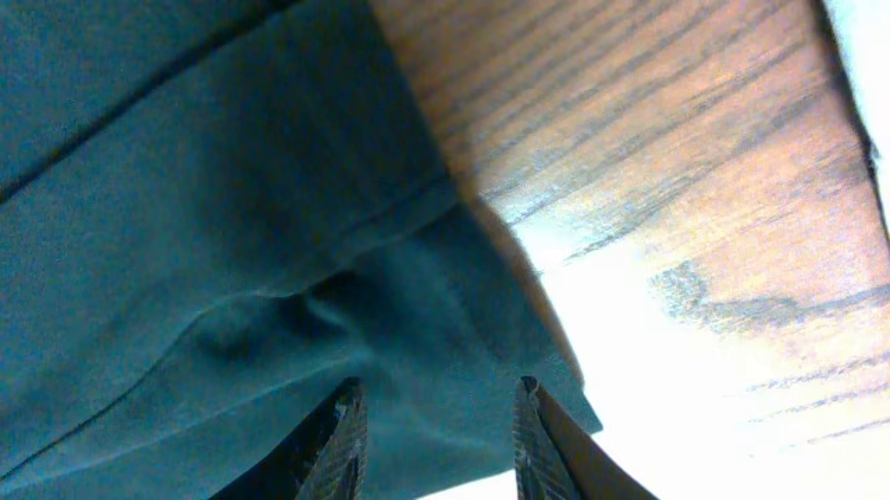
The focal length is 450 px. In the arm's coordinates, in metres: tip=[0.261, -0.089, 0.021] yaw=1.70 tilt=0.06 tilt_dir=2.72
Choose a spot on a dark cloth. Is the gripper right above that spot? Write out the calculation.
Dark cloth: at (248, 257)
Spot straight below the gripper: (437, 329)
Gap right in the image ≈ -0.051 m
Gap up in the image ≈ 0.021 m
Image right, in the arm's axes = (cos(yaw), sin(yaw)) = (cos(1.70), sin(1.70)) = (-0.129, 0.992)
Image up, in the arm's axes = (-sin(yaw), cos(yaw)) = (-0.992, -0.129)
Move = gap right * image right + gap up * image up = -0.051 * (-0.129, 0.992) + 0.021 * (-0.992, -0.129) = (-0.014, -0.053) m
New position = tip + move = (0.261, -0.089) + (-0.014, -0.053) = (0.247, -0.142) m
Distance to move = sqrt((-0.014)^2 + (-0.053)^2) = 0.055 m
Lined up (within 0.02 m)? 0.055 >= 0.02, so no
